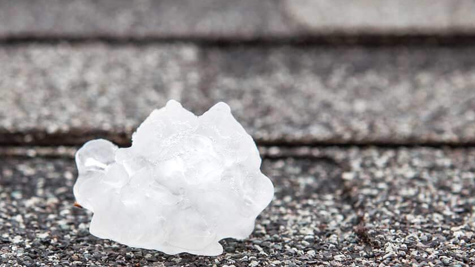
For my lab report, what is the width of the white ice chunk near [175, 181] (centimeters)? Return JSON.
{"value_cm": 5.4}
